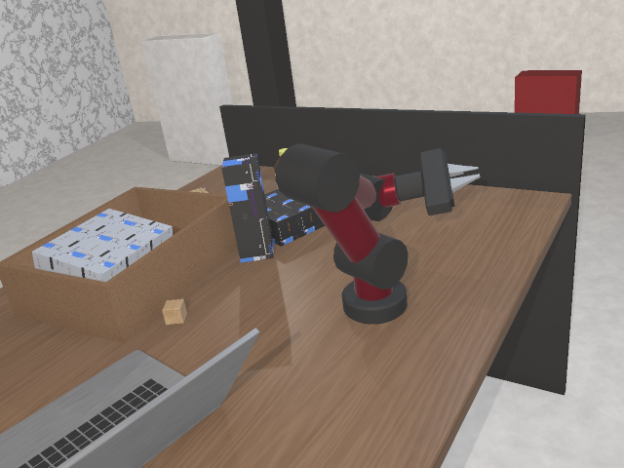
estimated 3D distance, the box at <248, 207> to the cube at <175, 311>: 0.273 m
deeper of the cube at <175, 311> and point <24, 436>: the cube at <175, 311>
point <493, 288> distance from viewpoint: 1.098 m
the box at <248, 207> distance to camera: 1.255 m
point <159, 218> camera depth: 1.475 m
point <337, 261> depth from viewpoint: 1.050 m
